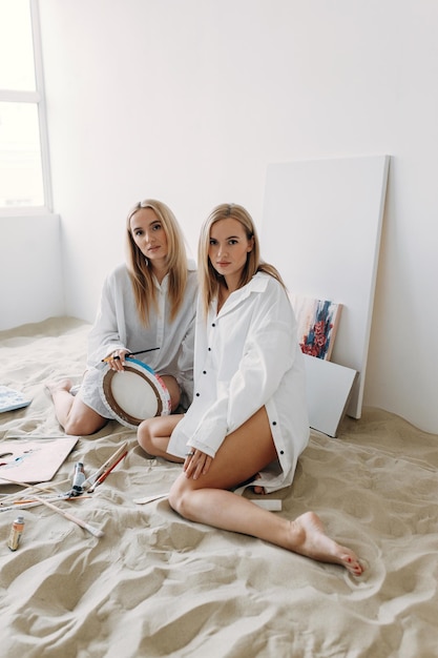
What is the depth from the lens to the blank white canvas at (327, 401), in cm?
264.3
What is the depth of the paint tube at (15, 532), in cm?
178.6
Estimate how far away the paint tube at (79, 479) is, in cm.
208.4
